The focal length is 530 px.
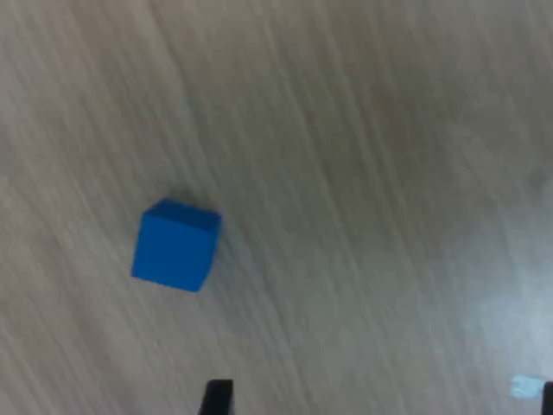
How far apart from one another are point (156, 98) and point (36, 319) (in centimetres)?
10.9

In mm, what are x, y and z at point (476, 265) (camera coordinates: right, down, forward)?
(80, 22, 211)

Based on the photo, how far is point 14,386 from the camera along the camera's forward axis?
237mm

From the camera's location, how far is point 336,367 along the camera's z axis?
0.739ft

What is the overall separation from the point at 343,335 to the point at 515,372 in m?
0.072

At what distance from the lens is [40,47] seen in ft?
0.666

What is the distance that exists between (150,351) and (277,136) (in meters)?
0.108

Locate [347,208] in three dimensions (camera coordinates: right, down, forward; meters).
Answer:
(0.029, 0.000, 0.210)

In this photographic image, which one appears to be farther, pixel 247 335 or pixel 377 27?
pixel 247 335

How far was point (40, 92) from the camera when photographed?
20.7 cm

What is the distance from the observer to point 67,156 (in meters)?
0.212

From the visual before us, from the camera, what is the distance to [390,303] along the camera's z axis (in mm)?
217

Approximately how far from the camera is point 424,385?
0.736 ft

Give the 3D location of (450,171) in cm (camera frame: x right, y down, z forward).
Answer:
(6.7, -1.4, 20.4)

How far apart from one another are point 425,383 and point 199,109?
14.7 centimetres

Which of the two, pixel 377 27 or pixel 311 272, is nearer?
pixel 377 27

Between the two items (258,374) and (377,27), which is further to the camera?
(258,374)

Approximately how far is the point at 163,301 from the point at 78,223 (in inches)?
1.87

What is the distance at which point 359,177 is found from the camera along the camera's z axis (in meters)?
0.206

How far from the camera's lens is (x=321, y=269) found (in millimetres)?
216
